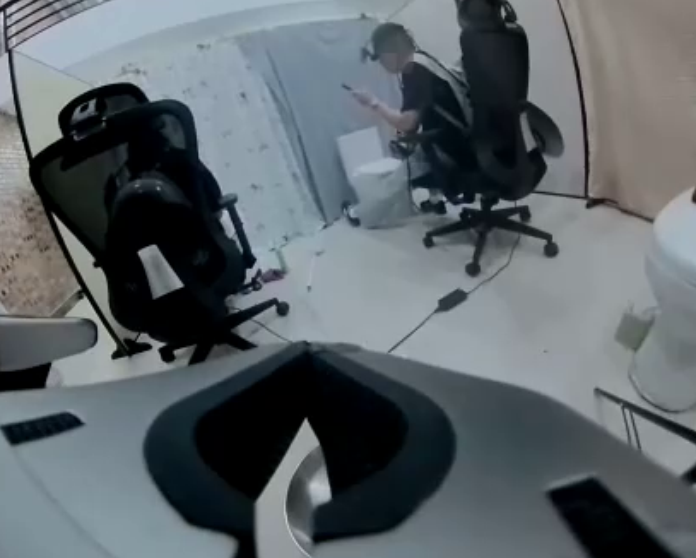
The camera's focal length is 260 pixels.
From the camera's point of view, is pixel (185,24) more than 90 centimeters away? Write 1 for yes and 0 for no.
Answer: 1
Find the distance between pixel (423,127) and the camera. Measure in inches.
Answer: It's roughly 38.2 inches from the lens.
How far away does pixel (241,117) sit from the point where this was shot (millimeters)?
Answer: The depth is 1523 millimeters.
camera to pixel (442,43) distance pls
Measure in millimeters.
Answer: It's 1436 millimeters away.
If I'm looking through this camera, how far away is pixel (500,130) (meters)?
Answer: Around 0.807 meters.
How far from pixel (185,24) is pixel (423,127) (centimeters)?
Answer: Somewhere around 228.5 centimeters.
